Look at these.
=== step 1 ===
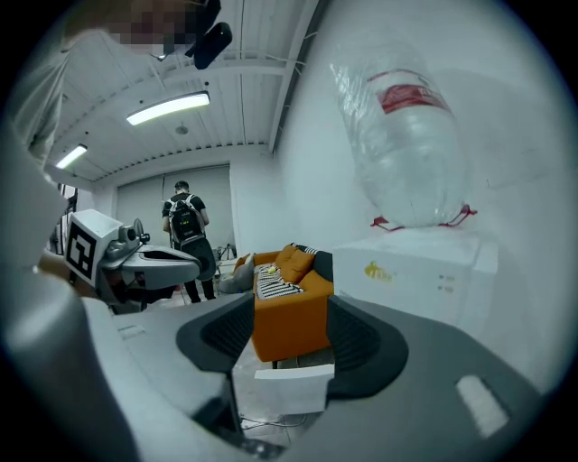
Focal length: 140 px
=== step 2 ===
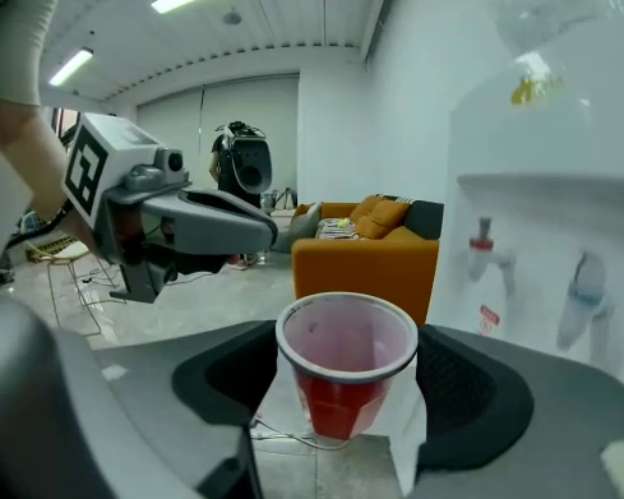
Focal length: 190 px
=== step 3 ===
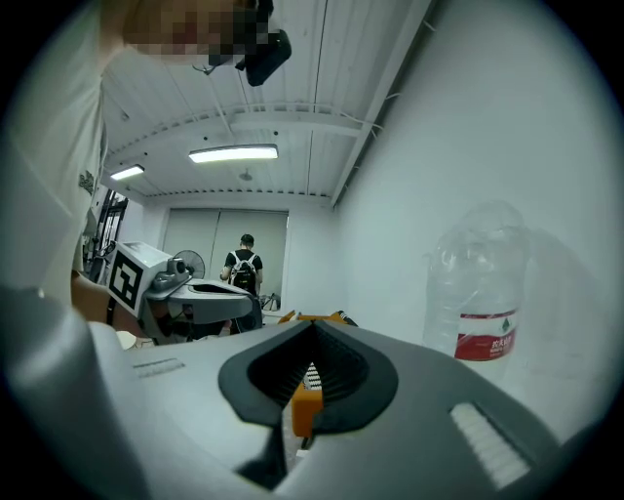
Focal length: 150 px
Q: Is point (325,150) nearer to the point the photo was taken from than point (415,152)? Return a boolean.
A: false
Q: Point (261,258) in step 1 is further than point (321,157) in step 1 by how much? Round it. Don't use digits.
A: three feet
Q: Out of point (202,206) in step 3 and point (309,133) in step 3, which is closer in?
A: point (309,133) in step 3
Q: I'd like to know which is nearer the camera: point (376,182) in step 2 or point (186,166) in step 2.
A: point (376,182) in step 2
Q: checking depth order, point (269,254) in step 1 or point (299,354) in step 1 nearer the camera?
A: point (299,354) in step 1
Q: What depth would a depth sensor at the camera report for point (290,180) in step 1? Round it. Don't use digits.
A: seven feet
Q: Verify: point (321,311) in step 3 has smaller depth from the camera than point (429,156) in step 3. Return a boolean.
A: false
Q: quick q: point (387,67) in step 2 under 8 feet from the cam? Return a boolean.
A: true
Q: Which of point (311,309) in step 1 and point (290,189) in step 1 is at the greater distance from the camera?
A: point (290,189) in step 1
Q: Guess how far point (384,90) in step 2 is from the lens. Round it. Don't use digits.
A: five feet
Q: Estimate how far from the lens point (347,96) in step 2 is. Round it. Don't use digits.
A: seven feet
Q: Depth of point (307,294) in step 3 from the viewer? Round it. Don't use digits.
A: nine feet
